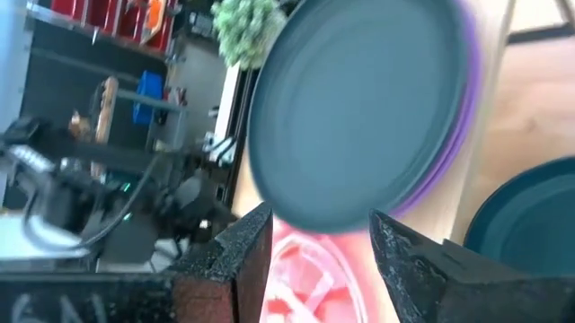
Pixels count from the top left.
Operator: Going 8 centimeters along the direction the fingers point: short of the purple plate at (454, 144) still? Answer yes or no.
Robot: No.
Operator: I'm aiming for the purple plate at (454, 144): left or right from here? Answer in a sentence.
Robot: The answer is right.
